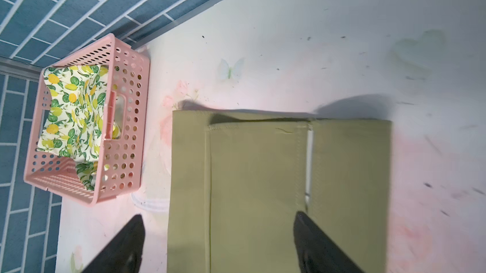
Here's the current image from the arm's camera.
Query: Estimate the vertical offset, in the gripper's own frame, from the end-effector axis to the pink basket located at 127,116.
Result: 7.1 centimetres down
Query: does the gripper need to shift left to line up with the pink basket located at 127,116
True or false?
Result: true
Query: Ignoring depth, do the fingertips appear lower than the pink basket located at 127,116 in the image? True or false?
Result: true
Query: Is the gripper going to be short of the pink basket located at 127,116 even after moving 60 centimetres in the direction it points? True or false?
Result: false
